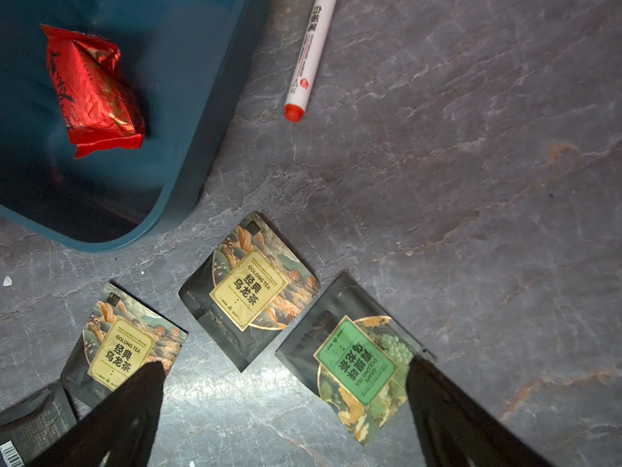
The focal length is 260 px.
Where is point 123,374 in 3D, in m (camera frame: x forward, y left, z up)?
(0.199, 0.153, -0.107)

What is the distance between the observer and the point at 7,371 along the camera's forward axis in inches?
7.90

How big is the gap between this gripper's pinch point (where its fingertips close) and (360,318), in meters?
0.118

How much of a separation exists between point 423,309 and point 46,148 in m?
0.327

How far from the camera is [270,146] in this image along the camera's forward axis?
208 millimetres

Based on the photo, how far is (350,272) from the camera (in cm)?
20.8

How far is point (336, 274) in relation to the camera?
0.207 metres

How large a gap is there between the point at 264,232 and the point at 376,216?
8.7 cm

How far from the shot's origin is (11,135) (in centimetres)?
17.0

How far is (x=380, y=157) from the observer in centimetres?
20.9

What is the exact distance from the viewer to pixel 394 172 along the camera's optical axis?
209 mm

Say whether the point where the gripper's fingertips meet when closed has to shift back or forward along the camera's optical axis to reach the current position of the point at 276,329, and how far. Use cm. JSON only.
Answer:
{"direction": "forward", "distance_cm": 10.8}

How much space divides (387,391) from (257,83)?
0.796ft

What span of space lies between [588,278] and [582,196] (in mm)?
55

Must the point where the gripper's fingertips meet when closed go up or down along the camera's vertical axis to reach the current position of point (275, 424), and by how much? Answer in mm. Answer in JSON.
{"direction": "down", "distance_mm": 89}

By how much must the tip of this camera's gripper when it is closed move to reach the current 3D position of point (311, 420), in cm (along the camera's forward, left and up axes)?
(10.9, -0.9, -8.5)

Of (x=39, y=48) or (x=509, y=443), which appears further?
(x=39, y=48)

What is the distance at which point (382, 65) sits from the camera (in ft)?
0.691

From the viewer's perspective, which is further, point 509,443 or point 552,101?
point 552,101

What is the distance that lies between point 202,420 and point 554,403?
258 millimetres

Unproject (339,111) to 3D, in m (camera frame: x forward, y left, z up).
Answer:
(0.209, -0.022, 0.090)

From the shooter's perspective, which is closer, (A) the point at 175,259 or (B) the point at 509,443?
(B) the point at 509,443

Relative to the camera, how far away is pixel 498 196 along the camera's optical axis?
0.210 metres

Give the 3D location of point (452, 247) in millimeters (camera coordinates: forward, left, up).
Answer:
(209, -104, -9)

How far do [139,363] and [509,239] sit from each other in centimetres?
29.8
